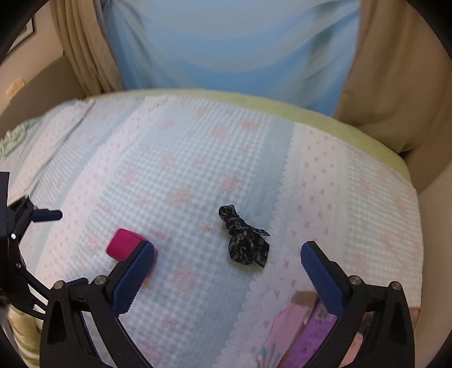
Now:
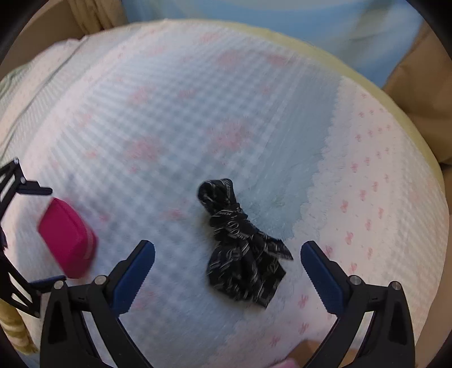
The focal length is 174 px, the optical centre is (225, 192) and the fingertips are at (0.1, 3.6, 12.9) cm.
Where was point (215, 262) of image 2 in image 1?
[231, 243]
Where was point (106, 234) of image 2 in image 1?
[165, 246]
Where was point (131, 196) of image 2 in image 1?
[178, 222]
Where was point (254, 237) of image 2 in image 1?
[248, 228]
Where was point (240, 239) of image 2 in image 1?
[242, 229]
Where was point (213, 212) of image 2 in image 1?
[227, 220]
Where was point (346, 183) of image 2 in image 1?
[299, 195]
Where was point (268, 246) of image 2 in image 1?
[256, 231]
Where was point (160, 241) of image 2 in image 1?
[200, 242]
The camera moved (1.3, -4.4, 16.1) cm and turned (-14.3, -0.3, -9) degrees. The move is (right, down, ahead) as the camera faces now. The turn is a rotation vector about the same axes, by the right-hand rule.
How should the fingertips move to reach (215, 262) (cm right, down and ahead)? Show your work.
Same point in image 1: (231, 243)
Lens distortion: small
Without the rotation = (231, 243) rotated by (14.3, 0.3, 9) degrees = (227, 199)
Disparity in y = 199 - 262 = -63 px
Pixels from centre = 199 - 192 = 7 px
Depth = (focal length * move down - pixels from centre * move ahead) / disparity = (174 * (-4.4) - 7 * 16.1) / (-63) = (-765.6 - 112.7) / (-63) = -878.3 / (-63) = 13.9 cm
Right of the camera ≈ -0.9 cm
Down from the camera ≈ 5.9 cm
From the fingertips = (right, down, depth) - fingertips = (-0.9, 5.9, 13.9) - (0.1, 3.6, 12.9) = (-1.0, 2.3, 1.0) cm
If I closed now, would that point be between the fingertips? no
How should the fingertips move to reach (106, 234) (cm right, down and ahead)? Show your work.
Same point in image 1: (165, 246)
Lens distortion: too large to triangulate
Depth ≈ 16.3 cm
Right of the camera ≈ -13.8 cm
Down from the camera ≈ 4.9 cm
From the fingertips = (right, down, depth) - fingertips = (-13.8, 4.9, 16.3) - (0.1, 3.6, 12.9) = (-13.9, 1.3, 3.4) cm
If I closed now, would that point be between the fingertips? no
